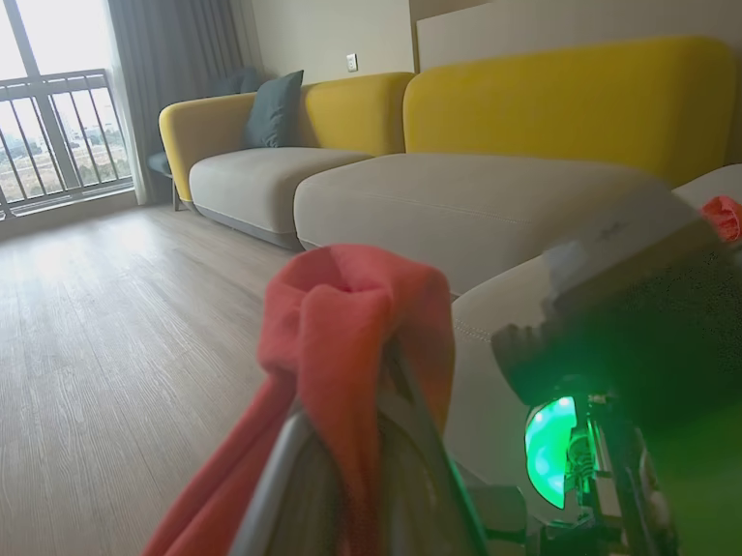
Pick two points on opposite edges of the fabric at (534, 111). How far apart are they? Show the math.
Real size ≈ 108.6 cm
Edge pixels: (404, 111), (731, 111)
Apparent size = 731 - 404 = 327 px
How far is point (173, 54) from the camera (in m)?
3.140
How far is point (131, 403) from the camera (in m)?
1.146
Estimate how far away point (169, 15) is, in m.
3.071
